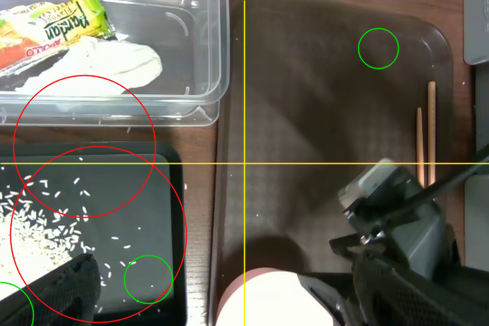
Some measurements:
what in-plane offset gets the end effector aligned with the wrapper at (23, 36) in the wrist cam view 180 mm to the left and 60 mm up, then it's aligned.
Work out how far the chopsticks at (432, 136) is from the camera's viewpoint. The depth is 374 mm.
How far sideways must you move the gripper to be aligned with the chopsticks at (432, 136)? Approximately 267 mm to the right.
